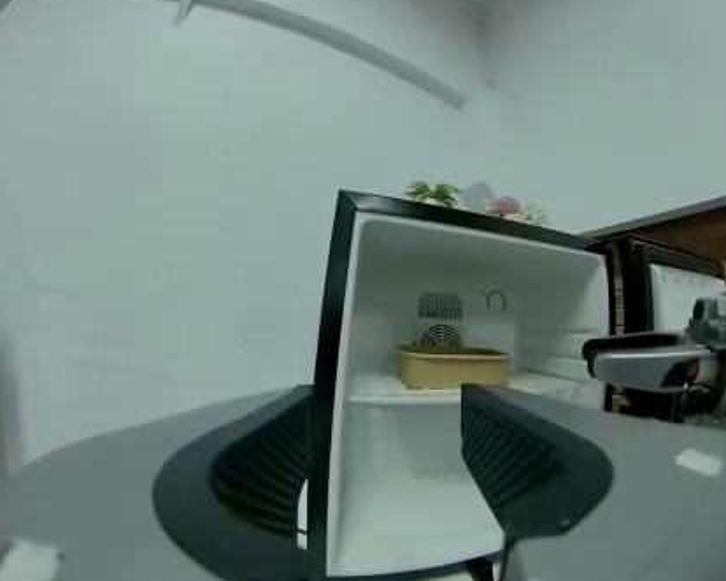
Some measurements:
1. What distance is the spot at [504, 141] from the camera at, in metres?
about 0.965 m
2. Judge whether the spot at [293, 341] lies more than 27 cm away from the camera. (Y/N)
Y
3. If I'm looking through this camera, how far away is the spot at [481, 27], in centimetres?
about 110.9 cm
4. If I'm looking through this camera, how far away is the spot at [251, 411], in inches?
about 3.1 in
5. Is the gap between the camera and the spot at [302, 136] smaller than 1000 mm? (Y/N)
Y
